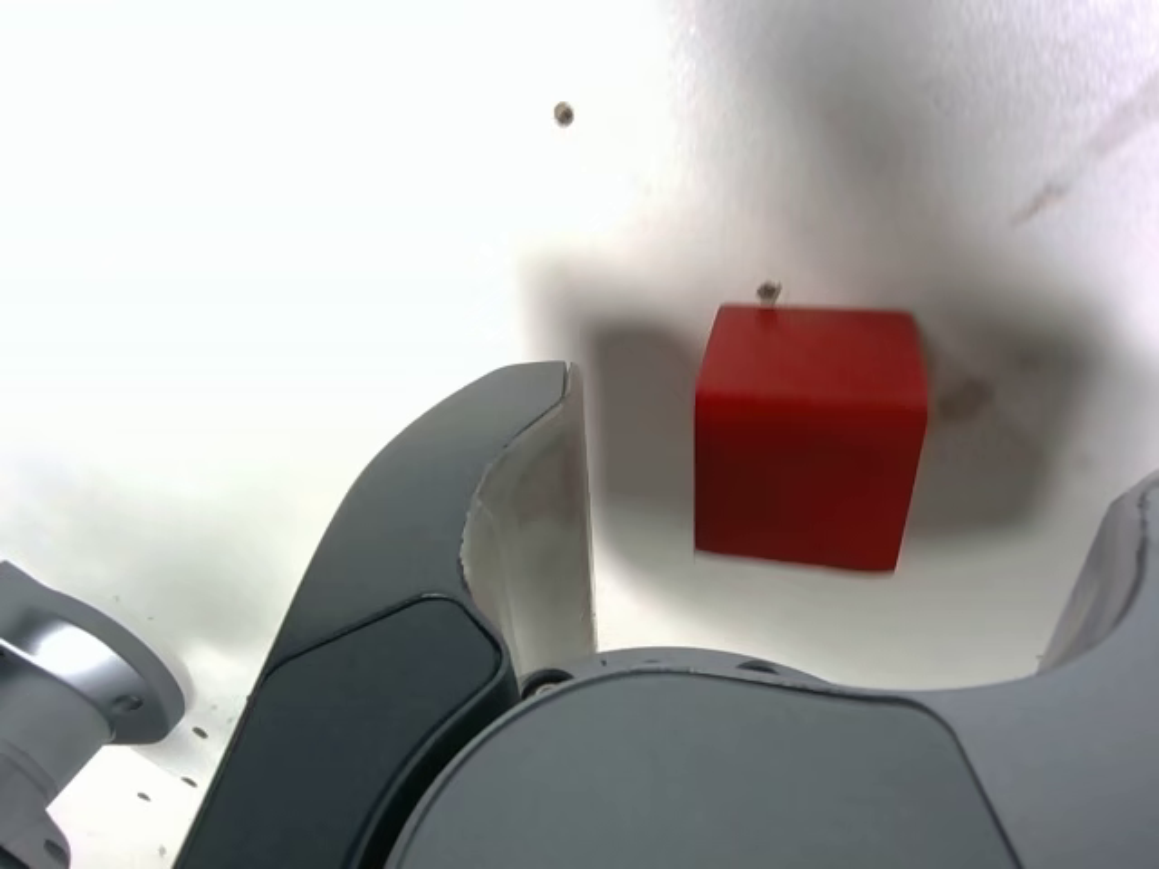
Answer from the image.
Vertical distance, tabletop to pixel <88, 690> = 0.9 inches
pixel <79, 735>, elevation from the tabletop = 1.4 inches
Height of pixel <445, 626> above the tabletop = 4.4 inches
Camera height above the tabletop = 6.1 inches
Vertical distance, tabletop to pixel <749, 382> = 1.4 inches
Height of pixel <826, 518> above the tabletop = 1.6 inches
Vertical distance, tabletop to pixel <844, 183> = 0.0 inches
